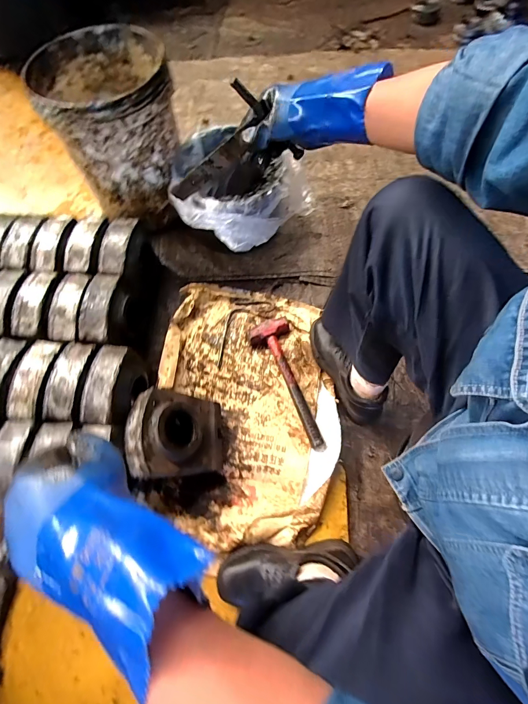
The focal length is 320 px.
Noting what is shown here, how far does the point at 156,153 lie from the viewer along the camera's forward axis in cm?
74.9

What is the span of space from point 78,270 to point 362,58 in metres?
1.20

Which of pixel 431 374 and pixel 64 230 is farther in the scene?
pixel 64 230

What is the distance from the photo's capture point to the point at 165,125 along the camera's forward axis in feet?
2.41

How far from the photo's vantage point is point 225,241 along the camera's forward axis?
30.22 inches

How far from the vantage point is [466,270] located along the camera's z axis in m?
0.38

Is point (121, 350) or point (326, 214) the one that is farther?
point (326, 214)

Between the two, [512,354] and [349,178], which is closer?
[512,354]

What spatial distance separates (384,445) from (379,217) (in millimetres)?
514

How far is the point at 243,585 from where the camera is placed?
0.59 meters

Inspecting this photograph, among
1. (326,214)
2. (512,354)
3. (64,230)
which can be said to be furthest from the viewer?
(326,214)

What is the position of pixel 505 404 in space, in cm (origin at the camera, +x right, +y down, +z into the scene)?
(16.9, 3.7, 23.1)

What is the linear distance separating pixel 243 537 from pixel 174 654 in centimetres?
49.2

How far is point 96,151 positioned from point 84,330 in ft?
1.29

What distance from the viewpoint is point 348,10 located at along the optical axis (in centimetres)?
116.7

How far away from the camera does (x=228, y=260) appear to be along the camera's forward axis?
905 millimetres

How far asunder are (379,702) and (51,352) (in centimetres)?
69.1

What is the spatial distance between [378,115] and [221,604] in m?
0.83

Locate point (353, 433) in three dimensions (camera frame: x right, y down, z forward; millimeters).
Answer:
(201, 186, 736)

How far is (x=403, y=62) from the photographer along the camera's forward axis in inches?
43.93

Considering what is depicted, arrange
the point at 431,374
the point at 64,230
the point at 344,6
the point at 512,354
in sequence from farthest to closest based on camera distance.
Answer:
1. the point at 344,6
2. the point at 64,230
3. the point at 431,374
4. the point at 512,354

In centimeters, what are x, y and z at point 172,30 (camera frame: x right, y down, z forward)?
(-34.1, -118.4, 119.6)

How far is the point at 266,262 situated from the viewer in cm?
90.8
